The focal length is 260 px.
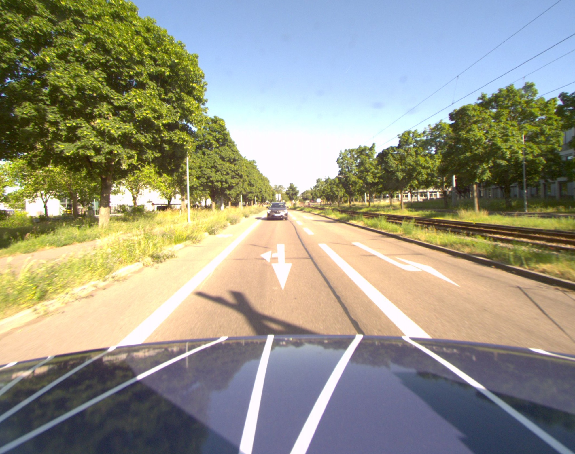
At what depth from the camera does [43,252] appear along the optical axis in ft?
26.0

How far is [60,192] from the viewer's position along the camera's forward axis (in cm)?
4286

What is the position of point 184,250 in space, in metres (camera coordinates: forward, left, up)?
(9.19, 3.71, -0.82)

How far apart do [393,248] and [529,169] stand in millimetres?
33331

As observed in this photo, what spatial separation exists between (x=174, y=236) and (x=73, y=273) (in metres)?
4.12

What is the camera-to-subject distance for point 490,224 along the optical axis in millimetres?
16594

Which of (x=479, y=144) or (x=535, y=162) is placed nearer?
(x=479, y=144)

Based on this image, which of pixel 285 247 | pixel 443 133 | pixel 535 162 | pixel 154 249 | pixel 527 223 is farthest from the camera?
pixel 443 133

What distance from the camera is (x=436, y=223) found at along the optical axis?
775 inches

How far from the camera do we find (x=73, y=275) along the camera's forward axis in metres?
4.78

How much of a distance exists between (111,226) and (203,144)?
81.6ft

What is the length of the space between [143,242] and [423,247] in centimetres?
856

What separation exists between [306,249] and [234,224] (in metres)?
10.0

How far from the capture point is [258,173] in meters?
68.8

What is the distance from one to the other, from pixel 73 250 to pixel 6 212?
6414 centimetres

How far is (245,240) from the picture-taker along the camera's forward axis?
1150cm

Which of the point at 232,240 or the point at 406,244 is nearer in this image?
the point at 406,244

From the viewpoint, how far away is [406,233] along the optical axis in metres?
10.6

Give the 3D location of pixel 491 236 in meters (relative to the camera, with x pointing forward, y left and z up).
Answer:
(12.96, -9.38, -0.39)

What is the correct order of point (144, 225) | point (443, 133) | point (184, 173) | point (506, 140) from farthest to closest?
point (443, 133), point (184, 173), point (506, 140), point (144, 225)

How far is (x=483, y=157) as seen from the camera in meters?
18.8

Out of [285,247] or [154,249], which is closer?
[154,249]

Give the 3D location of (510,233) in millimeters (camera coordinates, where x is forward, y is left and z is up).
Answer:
(13716, -10828, -262)
